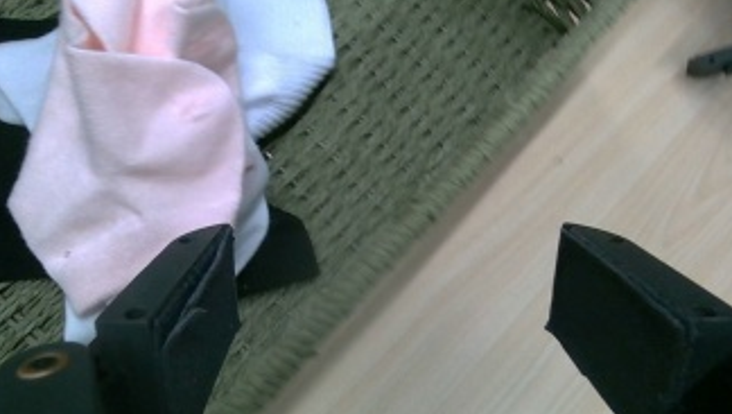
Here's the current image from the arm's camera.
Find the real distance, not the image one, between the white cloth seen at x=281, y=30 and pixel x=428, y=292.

~155mm.

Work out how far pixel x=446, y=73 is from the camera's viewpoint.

~281mm.

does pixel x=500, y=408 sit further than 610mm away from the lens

No.

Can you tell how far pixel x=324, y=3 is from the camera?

~264mm.

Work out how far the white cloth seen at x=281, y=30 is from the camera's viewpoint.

~254mm.

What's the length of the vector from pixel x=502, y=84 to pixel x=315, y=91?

~110mm.

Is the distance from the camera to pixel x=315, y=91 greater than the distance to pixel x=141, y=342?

Yes.

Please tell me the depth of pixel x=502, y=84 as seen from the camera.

~288mm.

